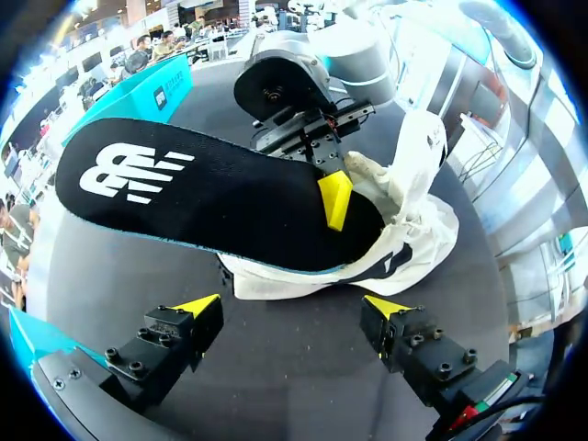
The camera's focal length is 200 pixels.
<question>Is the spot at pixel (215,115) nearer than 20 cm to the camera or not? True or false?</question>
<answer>false</answer>
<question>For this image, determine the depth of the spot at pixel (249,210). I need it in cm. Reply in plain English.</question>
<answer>Seen from the camera, the spot at pixel (249,210) lies at a depth of 9.8 cm.</answer>
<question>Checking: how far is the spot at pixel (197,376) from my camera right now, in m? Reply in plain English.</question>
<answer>The spot at pixel (197,376) sits 0.140 m from the camera.</answer>
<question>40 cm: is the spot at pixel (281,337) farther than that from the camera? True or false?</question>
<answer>false</answer>
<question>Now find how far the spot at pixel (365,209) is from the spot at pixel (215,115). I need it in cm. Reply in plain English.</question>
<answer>The estimated distance from the spot at pixel (365,209) to the spot at pixel (215,115) is 38.7 cm.</answer>
